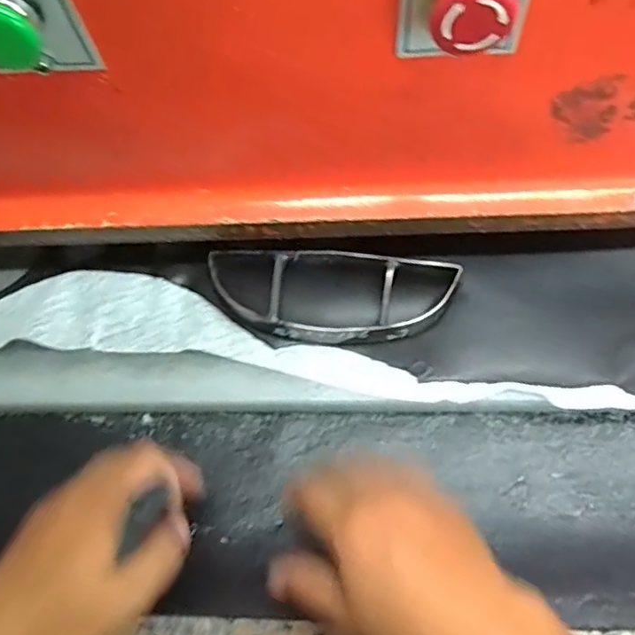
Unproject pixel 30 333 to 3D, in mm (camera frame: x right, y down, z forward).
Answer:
(-217, 11, 461)

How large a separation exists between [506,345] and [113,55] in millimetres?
323

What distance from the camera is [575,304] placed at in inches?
17.60

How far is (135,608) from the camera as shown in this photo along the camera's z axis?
314 millimetres

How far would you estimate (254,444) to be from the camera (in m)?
0.468

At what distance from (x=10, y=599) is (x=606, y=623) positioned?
13.89 inches

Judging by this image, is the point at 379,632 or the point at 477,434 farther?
the point at 477,434

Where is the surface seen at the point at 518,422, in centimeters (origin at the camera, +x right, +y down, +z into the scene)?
(15.4, 8.0, 46.1)

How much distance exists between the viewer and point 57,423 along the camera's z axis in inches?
19.07

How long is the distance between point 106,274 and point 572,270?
14.30 inches

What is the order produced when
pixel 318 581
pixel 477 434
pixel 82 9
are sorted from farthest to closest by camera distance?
1. pixel 477 434
2. pixel 318 581
3. pixel 82 9

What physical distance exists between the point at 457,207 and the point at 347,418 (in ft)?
0.594

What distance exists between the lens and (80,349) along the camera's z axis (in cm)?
46.2

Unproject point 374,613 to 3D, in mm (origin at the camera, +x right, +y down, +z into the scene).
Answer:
(27, 138, 287)

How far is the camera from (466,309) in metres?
0.455

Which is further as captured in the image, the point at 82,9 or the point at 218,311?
the point at 218,311

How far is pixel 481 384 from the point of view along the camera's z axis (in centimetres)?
43.9

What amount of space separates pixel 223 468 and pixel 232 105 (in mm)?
264

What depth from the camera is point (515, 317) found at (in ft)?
1.479

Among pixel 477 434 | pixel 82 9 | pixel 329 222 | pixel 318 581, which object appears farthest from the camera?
pixel 477 434

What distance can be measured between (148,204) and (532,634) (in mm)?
348

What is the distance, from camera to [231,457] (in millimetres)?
465

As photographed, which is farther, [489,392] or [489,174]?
[489,174]
